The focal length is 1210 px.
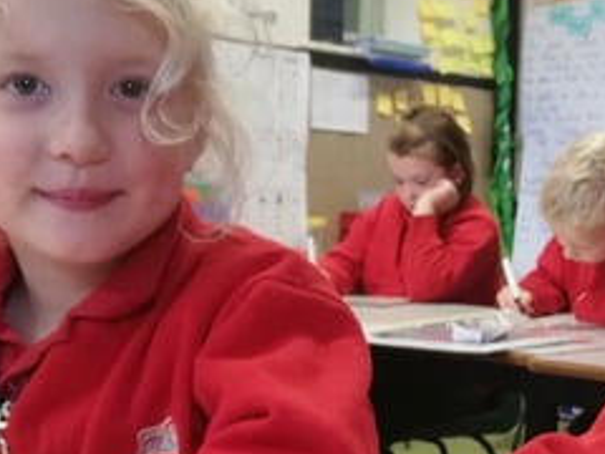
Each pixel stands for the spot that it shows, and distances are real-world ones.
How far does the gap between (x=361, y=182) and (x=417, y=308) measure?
4.76 feet

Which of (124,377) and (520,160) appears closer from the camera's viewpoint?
(124,377)

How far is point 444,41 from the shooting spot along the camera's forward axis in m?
4.93

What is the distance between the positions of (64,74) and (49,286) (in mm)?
195

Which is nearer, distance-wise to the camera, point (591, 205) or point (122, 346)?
point (122, 346)

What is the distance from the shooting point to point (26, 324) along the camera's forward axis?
1034 millimetres

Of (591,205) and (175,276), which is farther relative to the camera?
(591,205)

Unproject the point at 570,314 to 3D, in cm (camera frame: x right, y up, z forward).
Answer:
(72, -23, 320)

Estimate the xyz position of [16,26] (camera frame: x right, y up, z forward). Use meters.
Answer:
(-0.21, 0.15, 0.94)

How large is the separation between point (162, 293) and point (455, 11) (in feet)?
13.7

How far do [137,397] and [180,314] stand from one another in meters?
0.07

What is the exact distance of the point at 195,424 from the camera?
0.91 meters

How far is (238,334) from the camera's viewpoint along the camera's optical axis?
35.3 inches

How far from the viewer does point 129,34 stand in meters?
0.93

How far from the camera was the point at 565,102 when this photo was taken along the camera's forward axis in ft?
16.0

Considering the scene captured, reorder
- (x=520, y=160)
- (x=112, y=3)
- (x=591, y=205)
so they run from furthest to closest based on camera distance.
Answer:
(x=520, y=160), (x=591, y=205), (x=112, y=3)

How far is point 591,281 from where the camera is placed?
10.2 ft

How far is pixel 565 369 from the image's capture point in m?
1.98

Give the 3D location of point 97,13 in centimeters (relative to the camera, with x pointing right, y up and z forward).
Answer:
(-15, 16, 93)

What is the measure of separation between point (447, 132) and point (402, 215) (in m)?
0.30

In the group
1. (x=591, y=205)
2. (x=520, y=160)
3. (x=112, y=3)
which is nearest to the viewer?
(x=112, y=3)

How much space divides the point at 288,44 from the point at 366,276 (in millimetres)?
995

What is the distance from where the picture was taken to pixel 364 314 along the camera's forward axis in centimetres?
294
